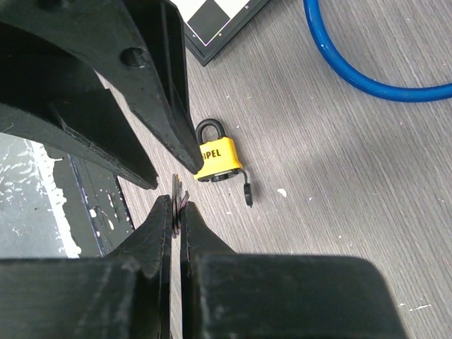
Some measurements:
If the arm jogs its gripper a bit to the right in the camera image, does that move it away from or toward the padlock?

Toward

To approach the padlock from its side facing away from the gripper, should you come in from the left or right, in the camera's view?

Right

